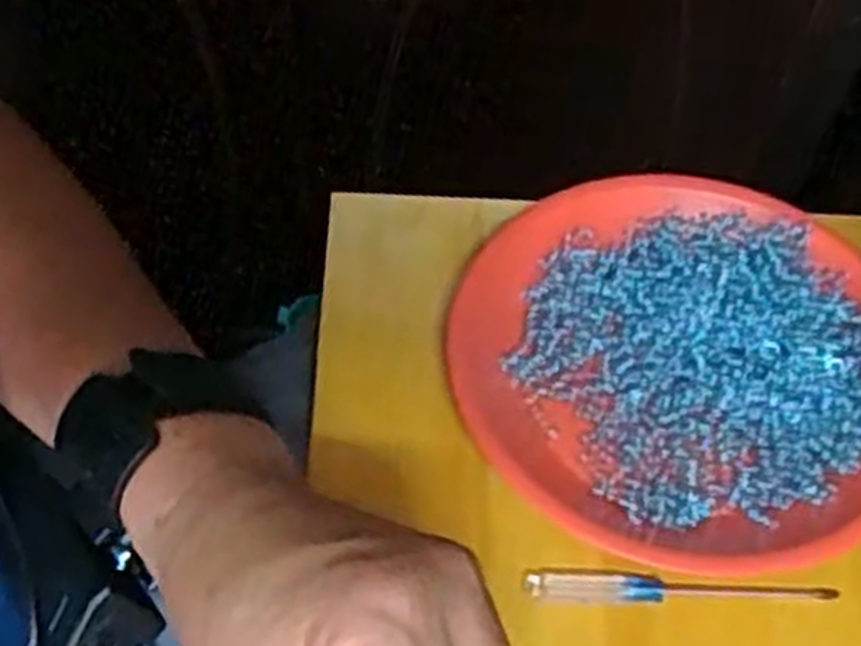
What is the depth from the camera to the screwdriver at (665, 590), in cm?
42.8
